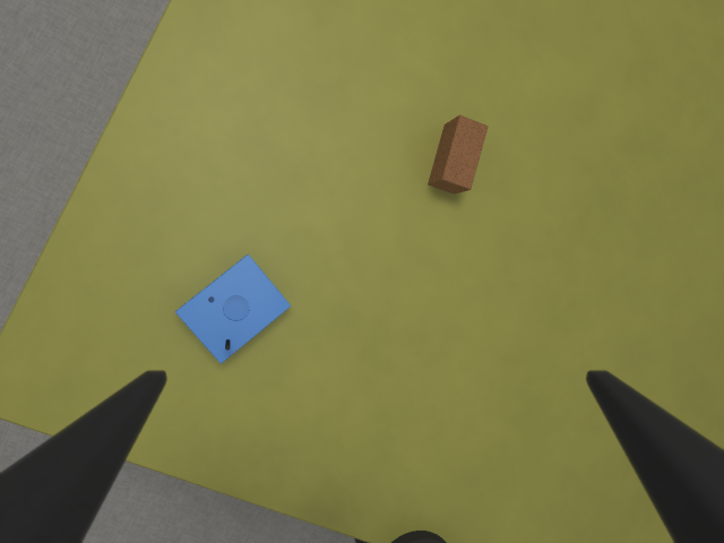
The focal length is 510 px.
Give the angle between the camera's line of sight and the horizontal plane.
76°
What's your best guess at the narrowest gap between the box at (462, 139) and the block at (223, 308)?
189 mm
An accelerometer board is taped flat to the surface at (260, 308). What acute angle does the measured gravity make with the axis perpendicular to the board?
0°
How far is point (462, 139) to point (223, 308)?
280 mm
